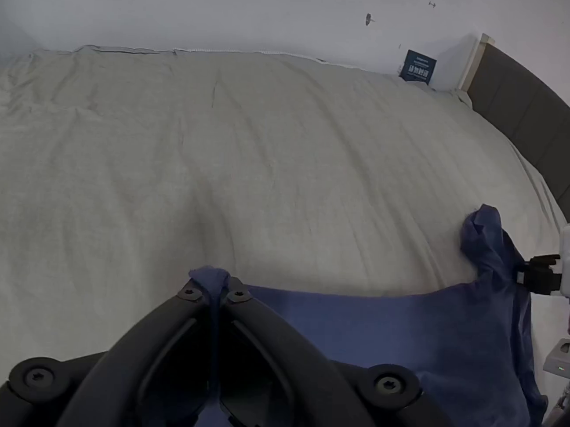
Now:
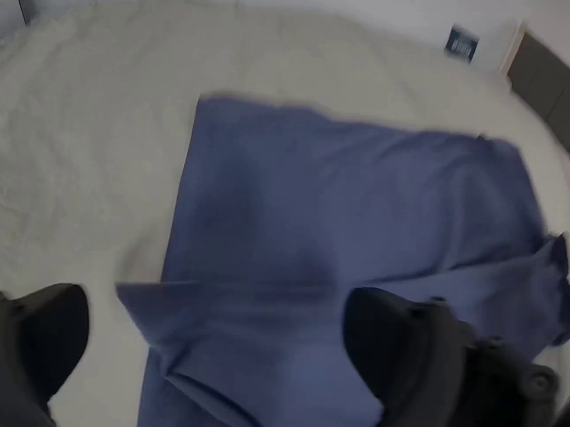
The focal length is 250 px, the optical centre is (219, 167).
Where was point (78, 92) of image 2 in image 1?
[1, 197]
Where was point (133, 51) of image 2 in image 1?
[55, 136]
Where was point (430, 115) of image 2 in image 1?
[384, 178]
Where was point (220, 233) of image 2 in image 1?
hidden
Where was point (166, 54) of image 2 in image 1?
[87, 140]
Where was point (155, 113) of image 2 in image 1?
[69, 232]
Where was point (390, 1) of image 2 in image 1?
[340, 30]
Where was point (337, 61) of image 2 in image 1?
[277, 125]
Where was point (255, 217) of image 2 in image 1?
hidden
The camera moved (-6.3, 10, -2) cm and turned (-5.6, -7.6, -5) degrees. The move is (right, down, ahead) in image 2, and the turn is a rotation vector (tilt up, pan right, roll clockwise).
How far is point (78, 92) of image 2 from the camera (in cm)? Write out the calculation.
In image 1: (1, 197)
Lens distortion: too large to triangulate
Depth by eye ≈ 32.3 cm
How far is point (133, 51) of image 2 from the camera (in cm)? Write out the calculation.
In image 1: (55, 136)
Lens distortion: too large to triangulate
Depth by eye ≈ 40.9 cm
